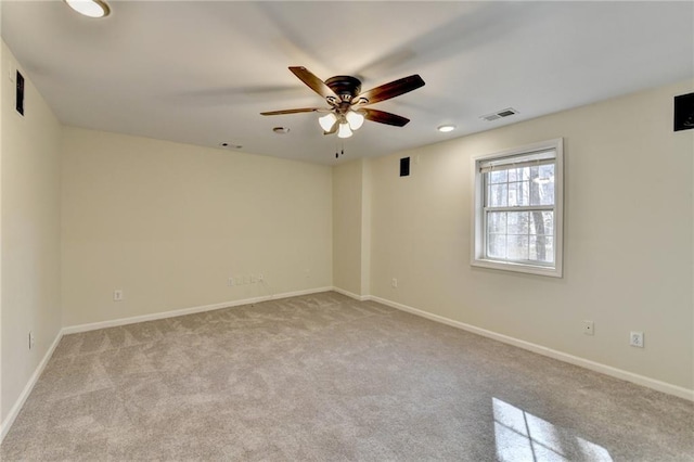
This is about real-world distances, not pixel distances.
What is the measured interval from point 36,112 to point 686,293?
5.34 meters

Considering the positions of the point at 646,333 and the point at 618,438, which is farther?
the point at 646,333

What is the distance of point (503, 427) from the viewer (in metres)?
1.98

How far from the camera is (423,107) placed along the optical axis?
9.54ft

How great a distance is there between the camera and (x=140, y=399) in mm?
2250

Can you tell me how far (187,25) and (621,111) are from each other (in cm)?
332

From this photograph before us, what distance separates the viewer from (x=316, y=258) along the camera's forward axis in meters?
5.69

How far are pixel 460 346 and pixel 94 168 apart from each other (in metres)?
4.64

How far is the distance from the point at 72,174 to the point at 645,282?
18.9ft

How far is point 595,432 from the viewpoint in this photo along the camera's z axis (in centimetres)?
193

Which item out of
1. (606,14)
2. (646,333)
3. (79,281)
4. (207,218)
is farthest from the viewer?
(207,218)

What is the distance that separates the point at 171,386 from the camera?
2.43 meters

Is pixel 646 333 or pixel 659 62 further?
pixel 646 333

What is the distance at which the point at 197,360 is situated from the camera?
289 centimetres

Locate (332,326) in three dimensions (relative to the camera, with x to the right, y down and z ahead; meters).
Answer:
(-0.18, 1.19, 3.86)

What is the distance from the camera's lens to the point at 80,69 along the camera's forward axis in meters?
2.25

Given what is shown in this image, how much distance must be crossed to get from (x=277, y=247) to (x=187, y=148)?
78.6 inches

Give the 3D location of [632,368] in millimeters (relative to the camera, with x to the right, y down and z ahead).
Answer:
(2349, 1128, 2561)

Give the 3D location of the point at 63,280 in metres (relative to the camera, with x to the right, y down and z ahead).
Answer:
(-3.23, 0.56, 3.54)

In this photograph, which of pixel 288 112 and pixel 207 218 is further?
pixel 207 218

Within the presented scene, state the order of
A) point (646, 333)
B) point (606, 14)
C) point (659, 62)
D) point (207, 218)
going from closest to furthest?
point (606, 14)
point (659, 62)
point (646, 333)
point (207, 218)

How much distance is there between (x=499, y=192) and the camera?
3615mm

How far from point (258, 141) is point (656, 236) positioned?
13.7 feet
